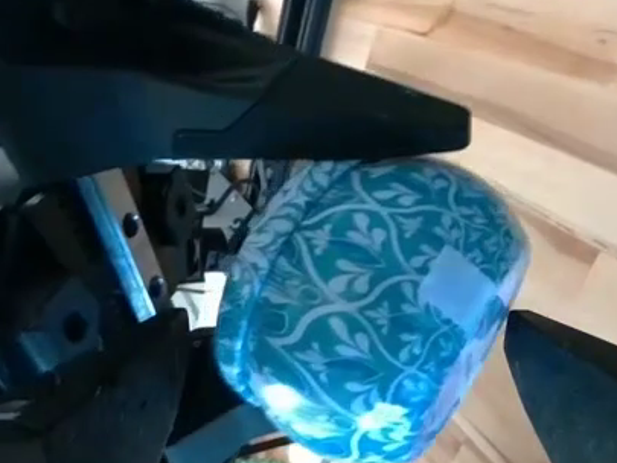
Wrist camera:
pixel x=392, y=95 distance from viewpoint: 3 in
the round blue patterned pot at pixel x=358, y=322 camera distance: 3 in
